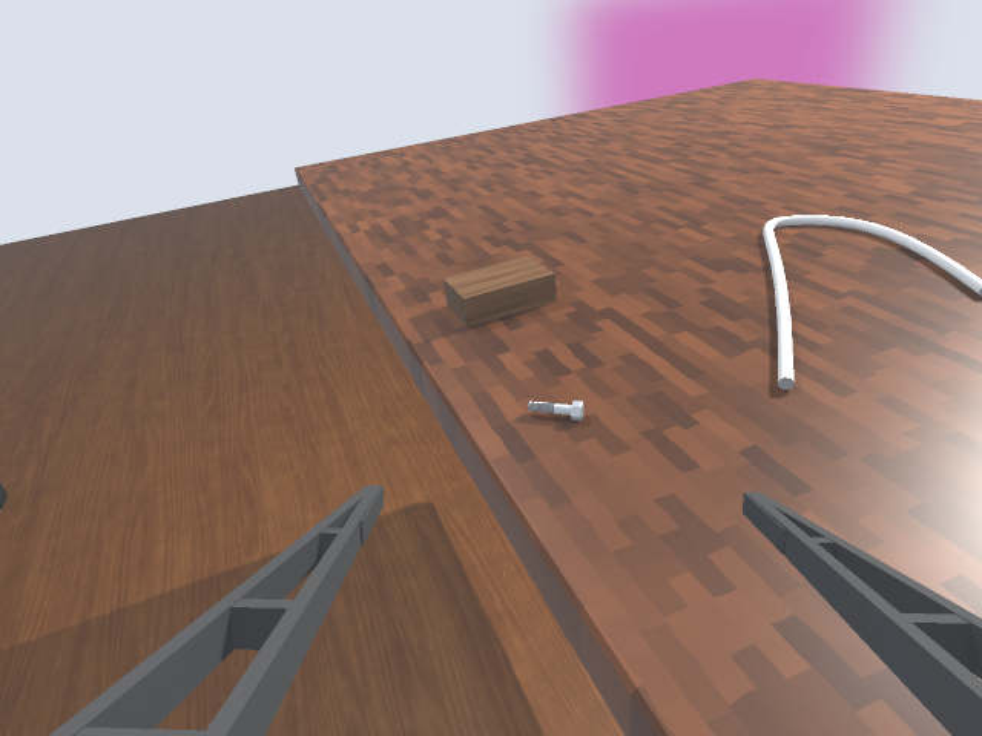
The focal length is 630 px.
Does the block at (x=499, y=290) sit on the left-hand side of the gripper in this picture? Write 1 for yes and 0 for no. 1
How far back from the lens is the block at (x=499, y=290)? 38 centimetres.
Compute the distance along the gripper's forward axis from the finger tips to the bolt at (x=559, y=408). 13 centimetres.
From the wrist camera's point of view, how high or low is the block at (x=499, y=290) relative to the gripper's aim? Up: 5 centimetres.
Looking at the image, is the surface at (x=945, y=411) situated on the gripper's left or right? Right.
